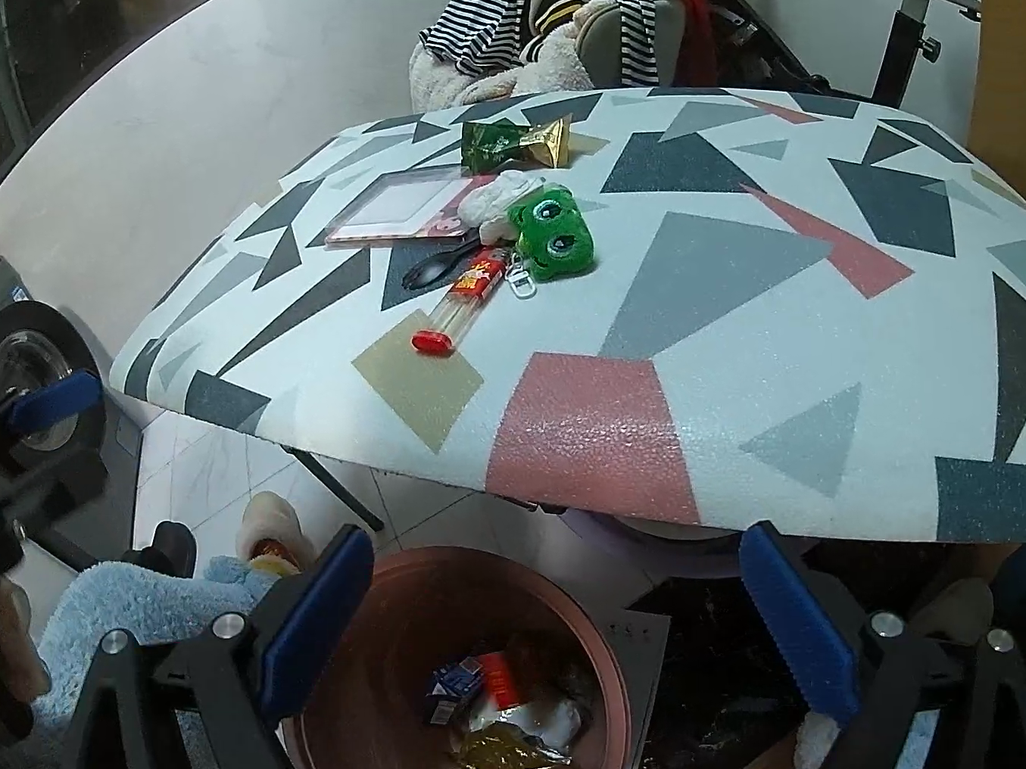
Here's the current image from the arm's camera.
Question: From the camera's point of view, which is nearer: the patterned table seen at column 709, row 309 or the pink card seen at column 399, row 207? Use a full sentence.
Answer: Of the pink card seen at column 399, row 207 and the patterned table seen at column 709, row 309, the one nearer the lens is the patterned table.

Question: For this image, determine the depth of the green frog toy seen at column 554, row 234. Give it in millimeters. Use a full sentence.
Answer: Measured from the camera, the green frog toy seen at column 554, row 234 is 240mm away.

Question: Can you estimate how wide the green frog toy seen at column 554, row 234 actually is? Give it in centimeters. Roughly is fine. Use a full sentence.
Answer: To grasp the green frog toy seen at column 554, row 234, the gripper must open about 4cm.

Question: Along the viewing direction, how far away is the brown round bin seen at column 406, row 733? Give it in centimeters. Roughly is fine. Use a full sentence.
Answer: Measured from the camera, the brown round bin seen at column 406, row 733 is 38cm away.

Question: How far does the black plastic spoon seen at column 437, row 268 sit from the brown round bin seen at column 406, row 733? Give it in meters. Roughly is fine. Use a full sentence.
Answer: The direct distance between the brown round bin seen at column 406, row 733 and the black plastic spoon seen at column 437, row 268 works out to 0.45m.

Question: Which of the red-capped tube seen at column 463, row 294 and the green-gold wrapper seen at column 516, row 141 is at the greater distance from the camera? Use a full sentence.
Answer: Out of the red-capped tube seen at column 463, row 294 and the green-gold wrapper seen at column 516, row 141, the one further from the camera is the green-gold wrapper.

